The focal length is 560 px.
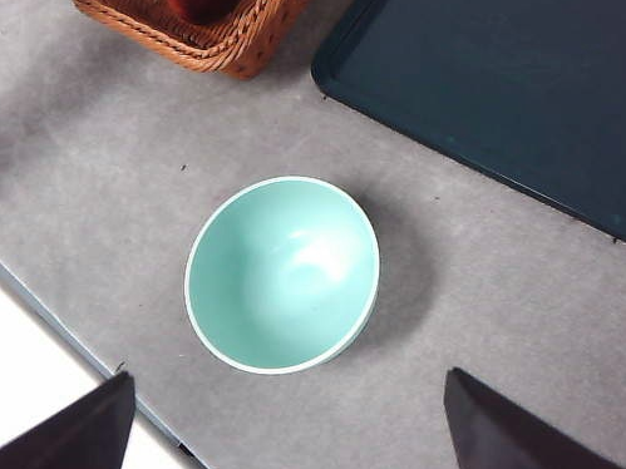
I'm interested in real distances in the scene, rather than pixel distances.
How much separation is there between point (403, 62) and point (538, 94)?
95 millimetres

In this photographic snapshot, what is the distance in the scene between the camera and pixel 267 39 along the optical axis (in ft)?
1.412

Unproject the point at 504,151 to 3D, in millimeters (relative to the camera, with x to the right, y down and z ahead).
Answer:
(121, -52, 365)

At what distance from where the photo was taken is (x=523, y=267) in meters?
0.340

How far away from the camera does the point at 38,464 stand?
82 mm

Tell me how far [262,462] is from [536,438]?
285 millimetres

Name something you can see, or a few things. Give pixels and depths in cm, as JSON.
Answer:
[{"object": "dark tray", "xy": [518, 73], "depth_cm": 38.1}]

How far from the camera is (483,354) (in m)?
0.329

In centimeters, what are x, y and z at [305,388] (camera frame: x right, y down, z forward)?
(-0.5, 9.7, 35.5)

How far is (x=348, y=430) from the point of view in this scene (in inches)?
13.27

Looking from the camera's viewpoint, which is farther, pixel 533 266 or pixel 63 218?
pixel 63 218

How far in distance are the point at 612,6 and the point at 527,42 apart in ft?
0.179

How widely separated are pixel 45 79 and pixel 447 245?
404 mm

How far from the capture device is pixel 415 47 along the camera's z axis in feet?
1.355

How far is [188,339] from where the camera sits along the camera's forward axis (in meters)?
0.391

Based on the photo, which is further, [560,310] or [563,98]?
[563,98]

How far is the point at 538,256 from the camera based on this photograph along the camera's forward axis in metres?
0.339

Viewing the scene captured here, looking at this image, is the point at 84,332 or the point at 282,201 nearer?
the point at 282,201
